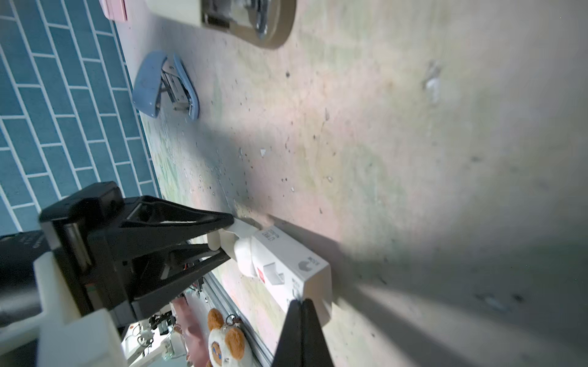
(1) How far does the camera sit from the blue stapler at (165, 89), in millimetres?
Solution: 187 mm.
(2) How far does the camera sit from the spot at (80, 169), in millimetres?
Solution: 552 mm.
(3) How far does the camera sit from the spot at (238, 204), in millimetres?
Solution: 175 mm.
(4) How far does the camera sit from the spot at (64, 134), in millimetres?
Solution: 525 mm.
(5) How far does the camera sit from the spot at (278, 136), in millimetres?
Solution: 110 mm.
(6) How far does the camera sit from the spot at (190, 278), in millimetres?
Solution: 162 mm.
